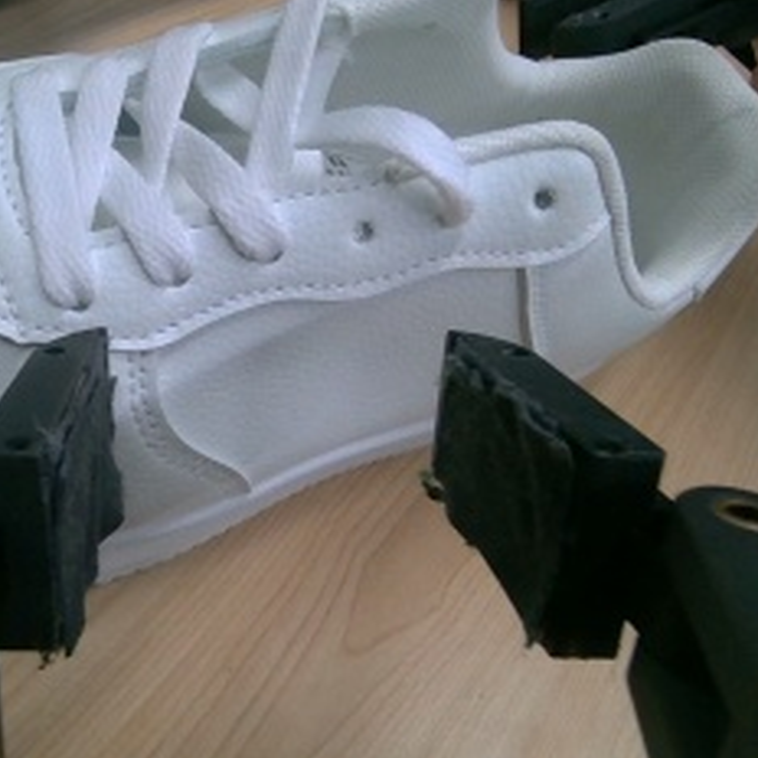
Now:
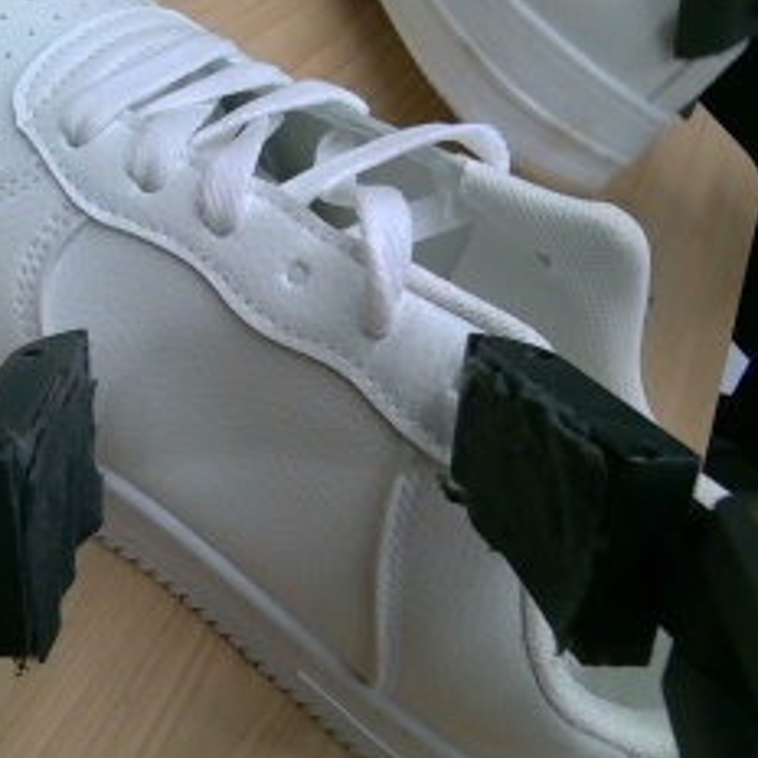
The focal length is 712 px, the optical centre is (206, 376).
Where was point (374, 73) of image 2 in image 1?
hidden
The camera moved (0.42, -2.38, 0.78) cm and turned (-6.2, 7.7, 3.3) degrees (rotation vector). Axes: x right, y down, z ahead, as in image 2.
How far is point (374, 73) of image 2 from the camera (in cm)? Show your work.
Match in image 1: hidden, so can't triangulate
Depth ≈ 30.3 cm
